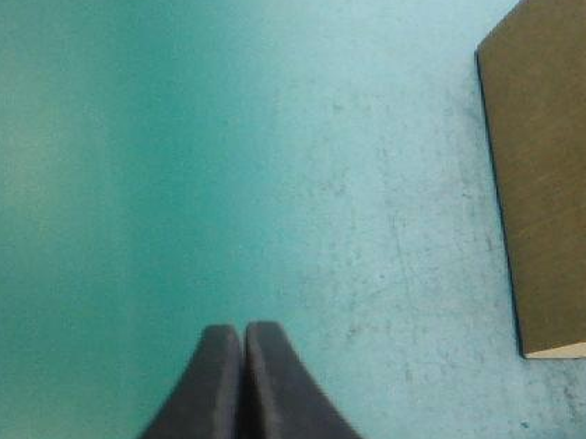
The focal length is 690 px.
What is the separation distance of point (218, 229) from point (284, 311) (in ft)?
0.198

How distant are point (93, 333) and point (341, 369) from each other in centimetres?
13.8

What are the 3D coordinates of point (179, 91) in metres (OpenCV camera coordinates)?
(-0.071, -0.081, 0.428)

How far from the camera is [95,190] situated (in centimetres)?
40.8

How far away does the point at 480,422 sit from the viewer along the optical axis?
367 mm

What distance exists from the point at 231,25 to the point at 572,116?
0.711ft

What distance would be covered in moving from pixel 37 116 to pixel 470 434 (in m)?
0.310

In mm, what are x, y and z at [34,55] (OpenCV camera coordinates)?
(-170, -108, 440)

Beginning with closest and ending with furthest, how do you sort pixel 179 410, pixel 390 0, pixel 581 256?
pixel 179 410, pixel 581 256, pixel 390 0

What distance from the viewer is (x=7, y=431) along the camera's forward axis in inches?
14.39

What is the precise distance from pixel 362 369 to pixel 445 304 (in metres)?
0.058

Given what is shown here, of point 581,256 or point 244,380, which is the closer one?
point 244,380

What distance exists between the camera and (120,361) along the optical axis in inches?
14.79

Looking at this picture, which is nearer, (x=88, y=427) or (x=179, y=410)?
(x=179, y=410)

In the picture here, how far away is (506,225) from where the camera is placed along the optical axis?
394 mm

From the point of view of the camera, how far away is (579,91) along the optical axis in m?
0.326

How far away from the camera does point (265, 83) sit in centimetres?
43.0

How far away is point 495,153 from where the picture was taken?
408mm

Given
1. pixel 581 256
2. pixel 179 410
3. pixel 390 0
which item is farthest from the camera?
pixel 390 0

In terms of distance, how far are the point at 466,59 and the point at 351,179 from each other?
0.106m

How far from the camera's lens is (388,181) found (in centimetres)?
40.8

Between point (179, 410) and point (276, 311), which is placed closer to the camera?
point (179, 410)

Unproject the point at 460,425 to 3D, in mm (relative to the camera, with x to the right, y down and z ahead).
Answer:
(84, 104, 366)
